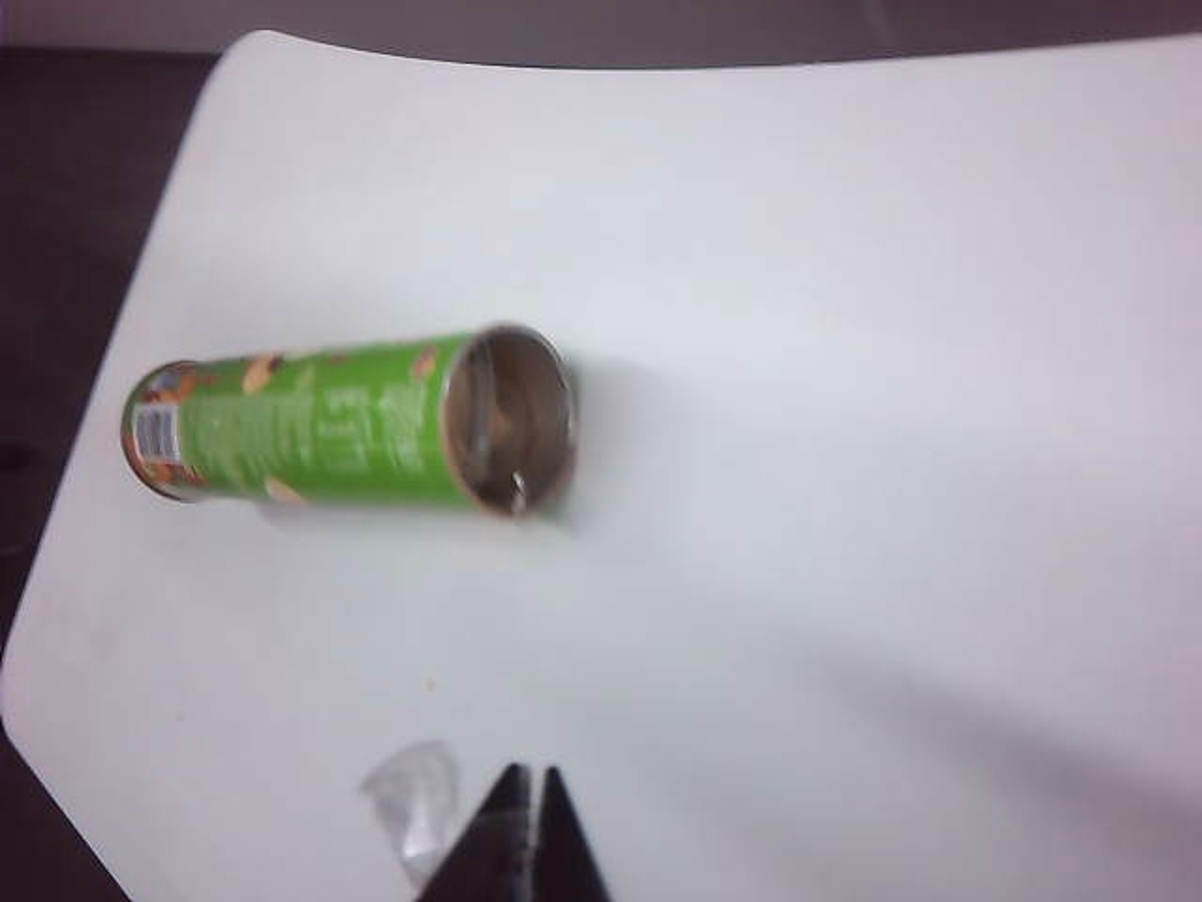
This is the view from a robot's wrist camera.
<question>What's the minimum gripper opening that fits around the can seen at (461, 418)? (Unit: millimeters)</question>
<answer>59</answer>
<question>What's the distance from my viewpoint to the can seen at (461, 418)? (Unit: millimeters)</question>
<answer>286</answer>
